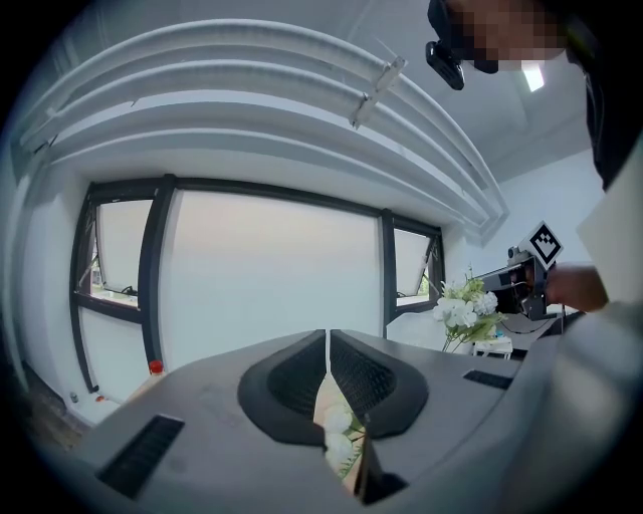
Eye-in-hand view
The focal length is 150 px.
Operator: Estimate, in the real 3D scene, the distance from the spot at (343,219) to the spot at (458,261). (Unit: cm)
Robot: 134.2 cm
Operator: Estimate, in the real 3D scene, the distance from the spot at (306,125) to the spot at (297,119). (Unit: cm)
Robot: 5.7 cm
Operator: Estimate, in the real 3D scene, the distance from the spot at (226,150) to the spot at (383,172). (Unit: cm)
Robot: 89.8 cm
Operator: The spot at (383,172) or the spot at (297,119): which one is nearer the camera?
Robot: The spot at (297,119)
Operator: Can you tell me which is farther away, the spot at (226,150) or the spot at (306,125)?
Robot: The spot at (306,125)
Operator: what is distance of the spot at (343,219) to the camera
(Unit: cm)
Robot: 108.0 cm
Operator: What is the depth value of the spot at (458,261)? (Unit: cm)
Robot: 130.0 cm
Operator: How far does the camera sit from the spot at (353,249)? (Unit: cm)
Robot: 108.8 cm
